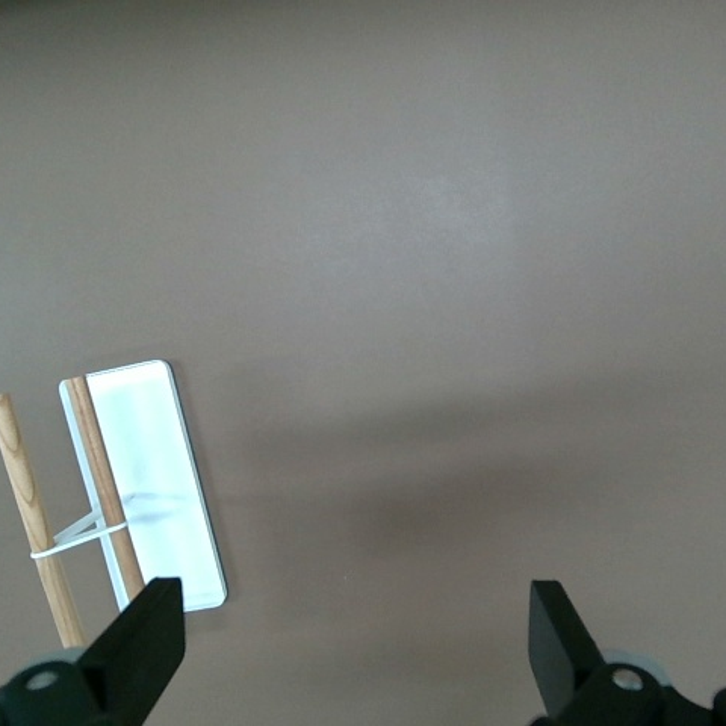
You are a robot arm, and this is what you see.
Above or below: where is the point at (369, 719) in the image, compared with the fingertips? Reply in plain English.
The point at (369, 719) appears below the fingertips in the image.
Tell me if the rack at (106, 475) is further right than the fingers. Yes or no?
no
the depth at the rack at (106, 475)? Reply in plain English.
The rack at (106, 475) has a depth from the camera of 0.440 meters.
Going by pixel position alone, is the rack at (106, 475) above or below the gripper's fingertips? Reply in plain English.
In the image, the rack at (106, 475) is above the gripper's fingertips.
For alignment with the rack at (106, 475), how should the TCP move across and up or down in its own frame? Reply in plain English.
To center the rack at (106, 475) on the tool axis, the gripper moves 0.209 meters left and 0.042 meters down.
